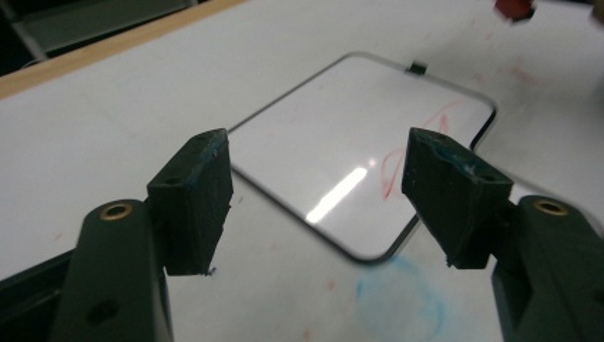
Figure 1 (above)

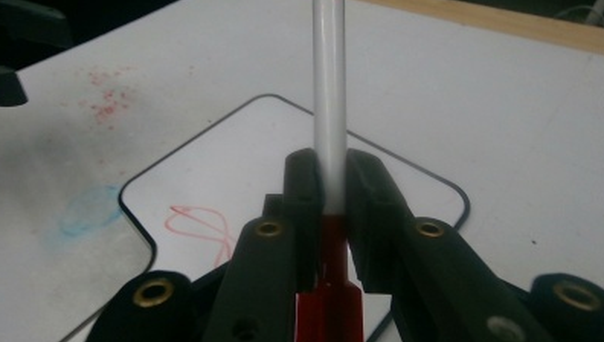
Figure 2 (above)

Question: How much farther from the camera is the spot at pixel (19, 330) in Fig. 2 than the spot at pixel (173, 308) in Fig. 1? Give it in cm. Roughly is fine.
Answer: 3

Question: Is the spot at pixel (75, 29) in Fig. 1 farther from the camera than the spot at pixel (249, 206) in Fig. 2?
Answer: Yep

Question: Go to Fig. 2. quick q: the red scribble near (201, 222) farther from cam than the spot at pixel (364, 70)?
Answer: Nope

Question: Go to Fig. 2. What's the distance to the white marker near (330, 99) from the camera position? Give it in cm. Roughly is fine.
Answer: 10

